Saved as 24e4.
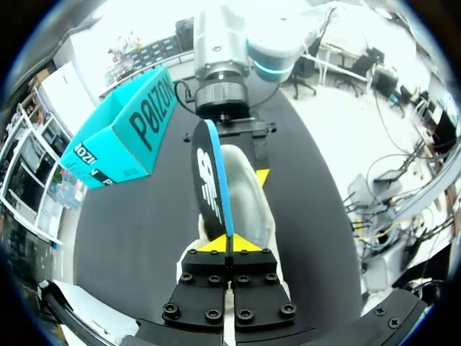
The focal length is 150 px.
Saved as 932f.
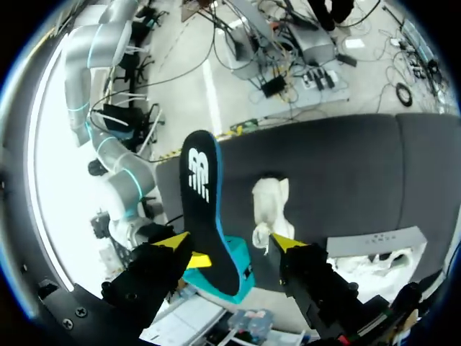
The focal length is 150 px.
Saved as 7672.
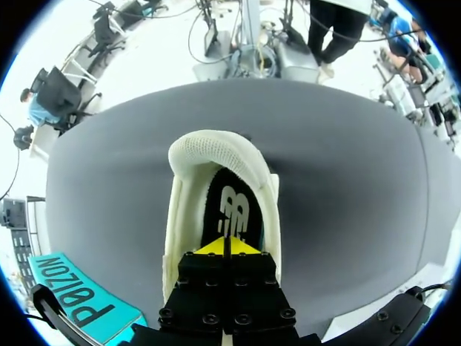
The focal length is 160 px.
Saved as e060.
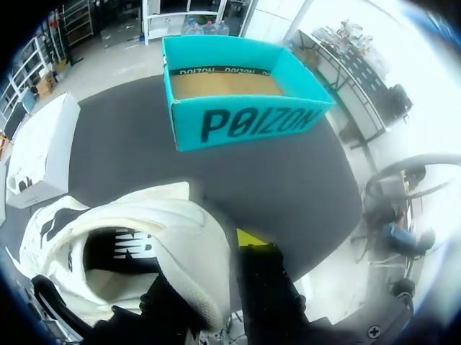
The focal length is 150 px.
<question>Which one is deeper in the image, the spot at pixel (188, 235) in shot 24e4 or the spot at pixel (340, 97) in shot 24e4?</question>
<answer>The spot at pixel (340, 97) in shot 24e4 is deeper.</answer>
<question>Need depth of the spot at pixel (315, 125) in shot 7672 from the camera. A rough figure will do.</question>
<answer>About 0.18 m from the camera.</answer>
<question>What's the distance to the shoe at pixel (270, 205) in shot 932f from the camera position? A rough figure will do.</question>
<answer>Roughly 0.40 m from the viewpoint.</answer>
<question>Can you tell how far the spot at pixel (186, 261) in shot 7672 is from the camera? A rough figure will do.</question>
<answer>It's roughly 0.07 m from the lens.</answer>
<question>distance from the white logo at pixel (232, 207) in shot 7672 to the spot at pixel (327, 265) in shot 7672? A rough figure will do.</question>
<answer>Estimated: 0.15 m.</answer>
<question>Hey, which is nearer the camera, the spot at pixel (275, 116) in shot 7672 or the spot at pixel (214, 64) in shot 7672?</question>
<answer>The spot at pixel (275, 116) in shot 7672, I think.</answer>
